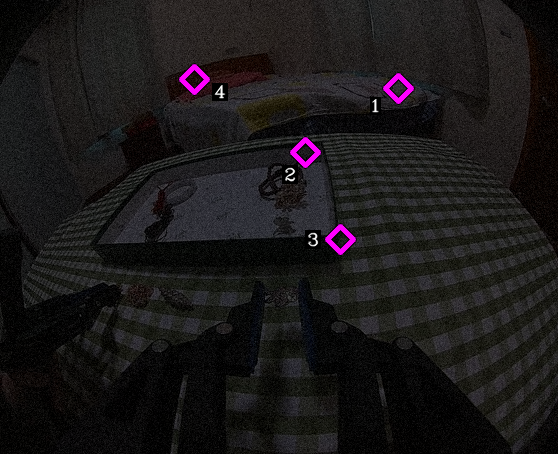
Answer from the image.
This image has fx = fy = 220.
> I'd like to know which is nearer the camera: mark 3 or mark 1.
mark 3
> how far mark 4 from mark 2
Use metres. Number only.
2.473
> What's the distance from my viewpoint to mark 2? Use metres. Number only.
0.322
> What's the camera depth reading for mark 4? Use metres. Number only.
1.836
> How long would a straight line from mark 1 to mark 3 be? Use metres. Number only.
1.292
